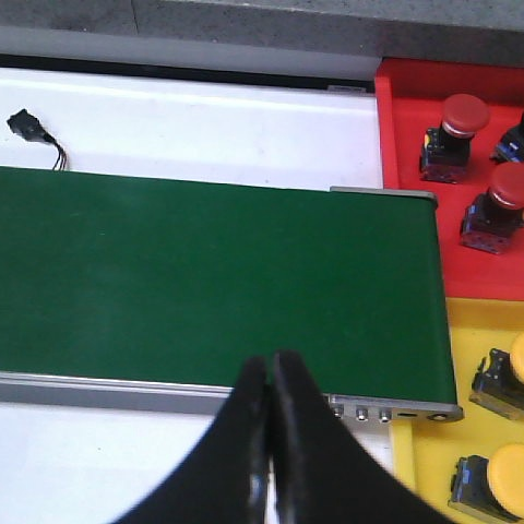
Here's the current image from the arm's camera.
[request] As the camera sees it, are both 'the gripper isn't left of the yellow button at (522,477)' and 'the yellow button at (522,477) isn't right of the gripper' true?
[reply] no
[request] Would panning the wrist camera slightly left bring the yellow button at (522,477) nearer the image centre?
[reply] no
